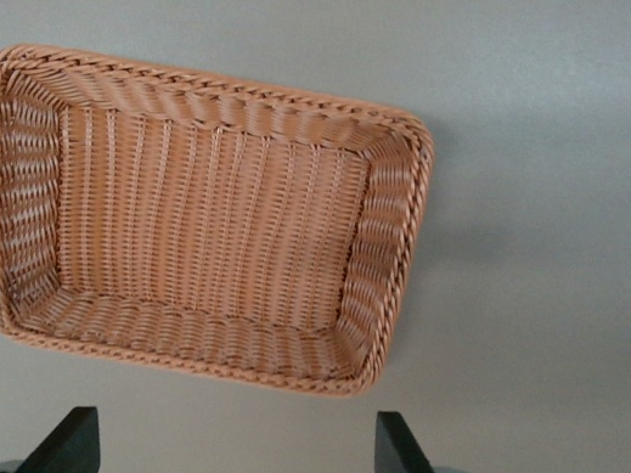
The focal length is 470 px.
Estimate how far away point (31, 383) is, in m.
0.490
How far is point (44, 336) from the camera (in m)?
0.407
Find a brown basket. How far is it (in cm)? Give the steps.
Pixel: (386, 230)
Edge pixels: (166, 366), (216, 75)
Apparent size = √((216 - 166)² + (366 - 75)²) = 295 px
Actual size ≈ 24.5 cm
Depth = focal length × actual size / apparent size = 470 × 24.5 / 295 = 39.0 cm
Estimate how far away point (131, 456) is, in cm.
51.1
